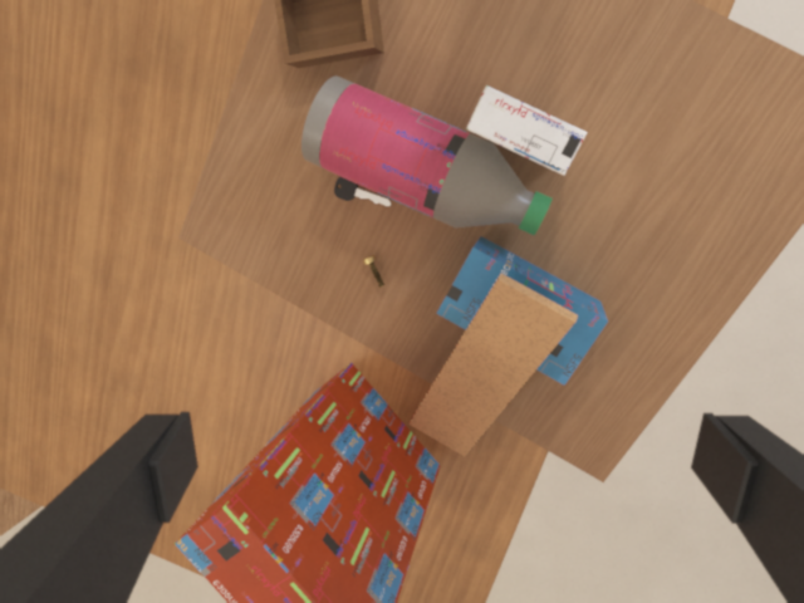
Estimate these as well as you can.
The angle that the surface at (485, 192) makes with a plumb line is 60 degrees.
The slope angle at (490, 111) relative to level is 0 degrees.
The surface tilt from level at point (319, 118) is 6 degrees.
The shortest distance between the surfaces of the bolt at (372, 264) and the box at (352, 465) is 80 millimeters.
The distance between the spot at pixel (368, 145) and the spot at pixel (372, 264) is 117 millimeters.
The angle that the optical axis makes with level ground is 70 degrees.
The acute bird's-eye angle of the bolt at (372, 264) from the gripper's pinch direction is 63 degrees.
